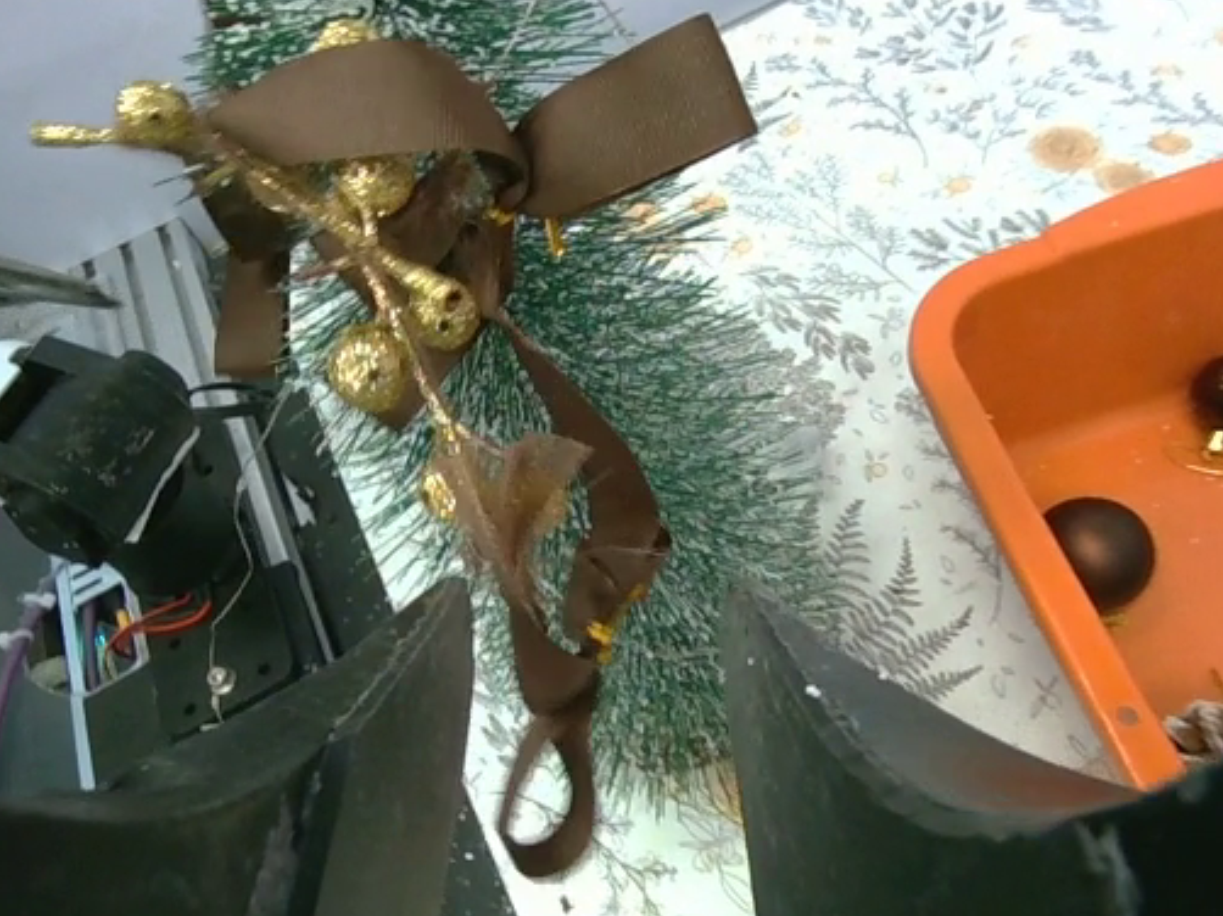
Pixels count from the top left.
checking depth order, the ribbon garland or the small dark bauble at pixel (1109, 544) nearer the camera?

the ribbon garland

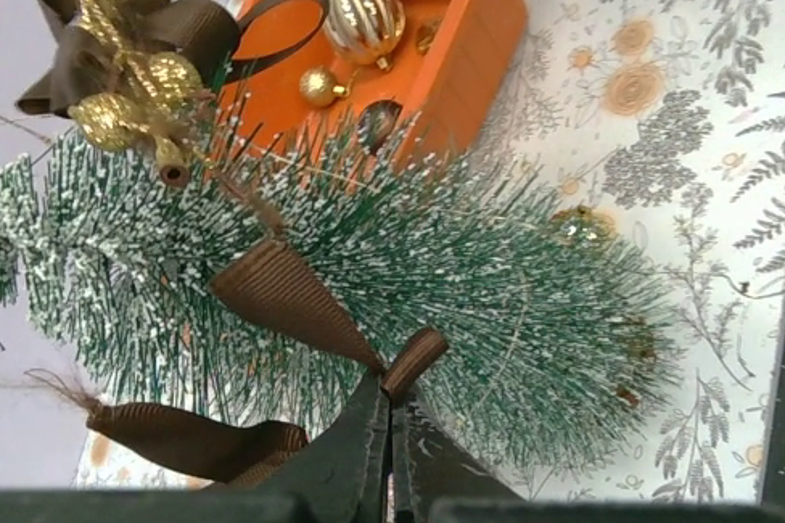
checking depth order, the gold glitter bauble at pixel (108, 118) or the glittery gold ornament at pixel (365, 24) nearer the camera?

the gold glitter bauble

